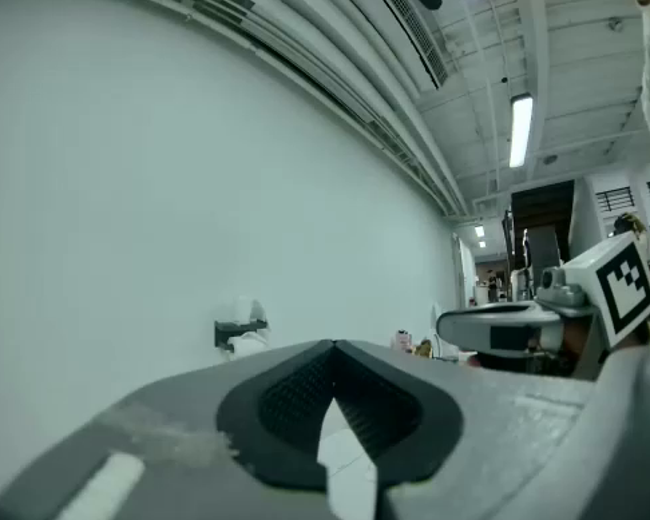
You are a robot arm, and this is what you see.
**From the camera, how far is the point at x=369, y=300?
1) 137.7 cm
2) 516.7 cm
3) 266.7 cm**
1

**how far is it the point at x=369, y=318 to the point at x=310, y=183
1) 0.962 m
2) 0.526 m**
1

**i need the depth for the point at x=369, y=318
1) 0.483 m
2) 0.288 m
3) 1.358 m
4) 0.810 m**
3

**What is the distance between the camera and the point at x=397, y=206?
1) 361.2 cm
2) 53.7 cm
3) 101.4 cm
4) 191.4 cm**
4

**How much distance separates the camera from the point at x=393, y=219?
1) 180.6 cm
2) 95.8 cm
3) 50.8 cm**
1

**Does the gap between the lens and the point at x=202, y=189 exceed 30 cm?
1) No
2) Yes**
2

